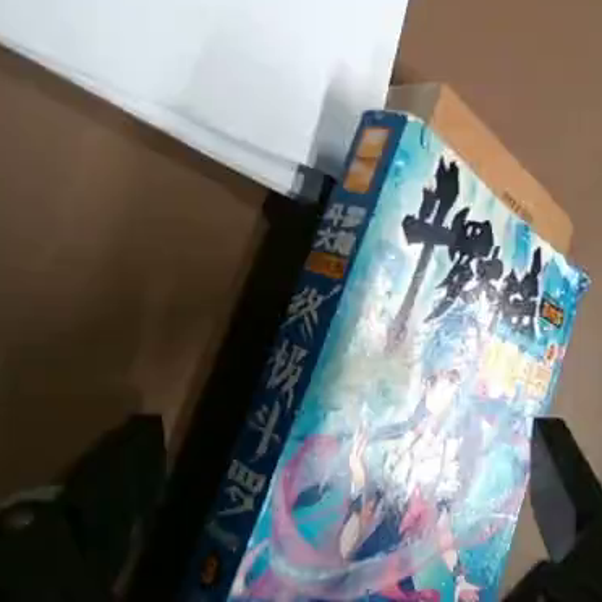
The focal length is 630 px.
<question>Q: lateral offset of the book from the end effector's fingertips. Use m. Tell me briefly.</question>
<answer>From here, 0.006 m to the right.</answer>
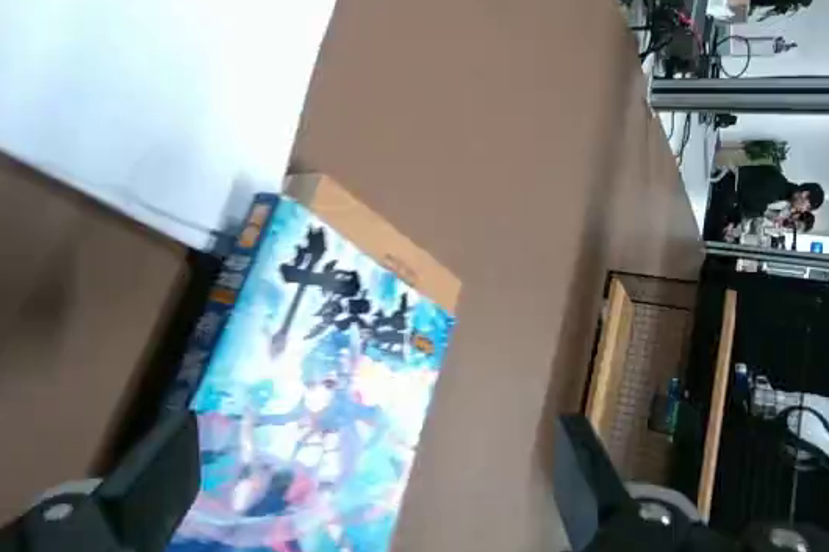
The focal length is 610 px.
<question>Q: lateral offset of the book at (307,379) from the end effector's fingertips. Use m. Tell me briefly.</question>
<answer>From here, 0.036 m to the left.</answer>
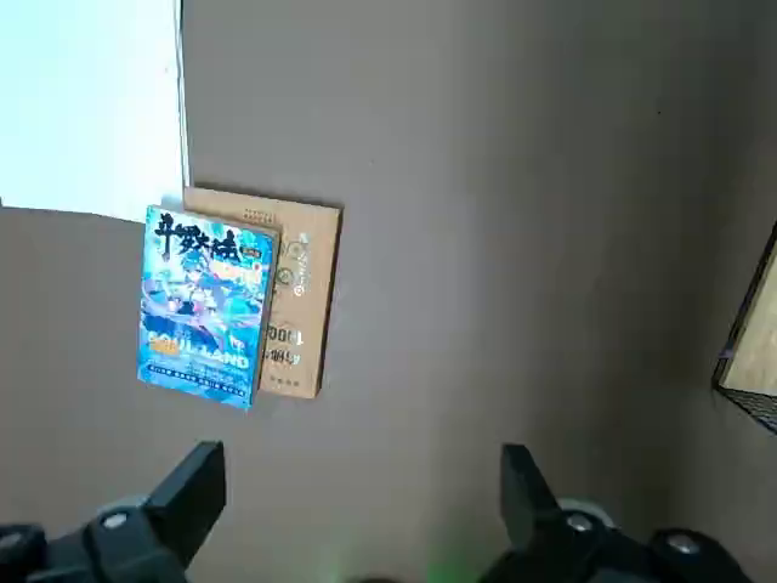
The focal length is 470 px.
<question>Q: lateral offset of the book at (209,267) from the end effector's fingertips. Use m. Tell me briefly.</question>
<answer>From here, 0.195 m to the left.</answer>
